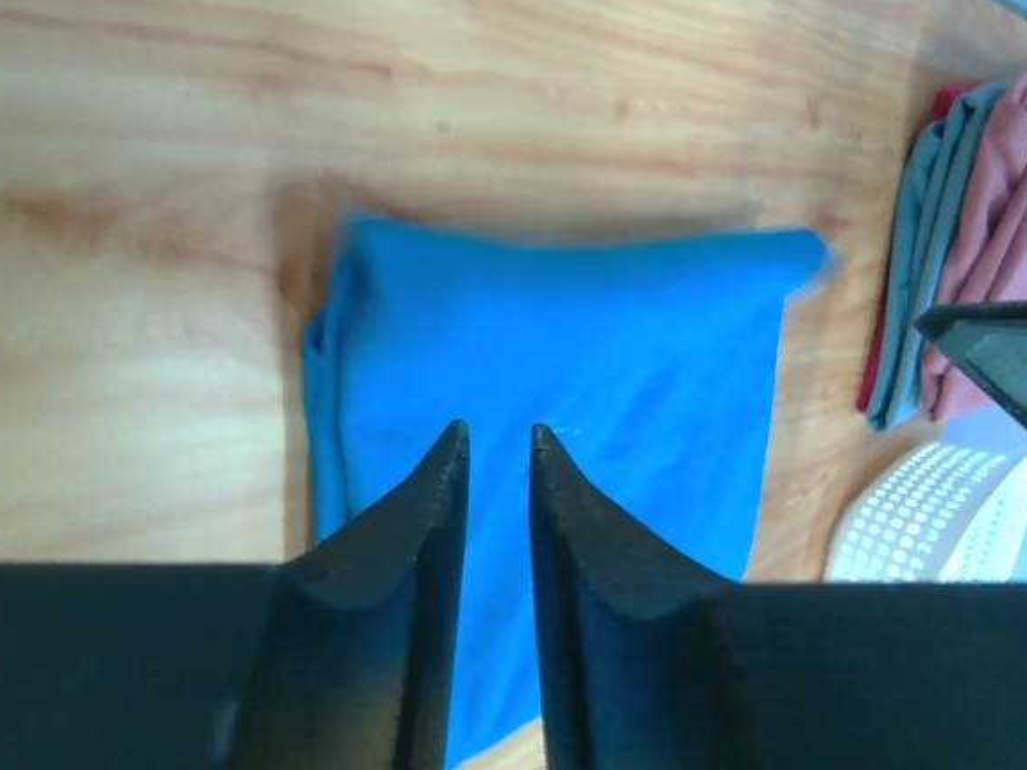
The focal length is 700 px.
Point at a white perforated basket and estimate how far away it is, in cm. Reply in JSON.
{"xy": [945, 518], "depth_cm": 50.2}
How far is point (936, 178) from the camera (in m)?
0.430
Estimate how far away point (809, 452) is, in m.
0.478
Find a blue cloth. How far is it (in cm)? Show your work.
Pixel: (938, 171)
Edge pixels: (874, 426), (963, 96)
Size in the image = sqrt((963 - 874)^2 + (426 - 96)^2) = 342 px
Physical size ≈ 22.6 cm
Depth = focal length * physical size / size in the image = 700 * 22.6 / 342 = 46.3 cm
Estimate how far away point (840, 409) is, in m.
0.491
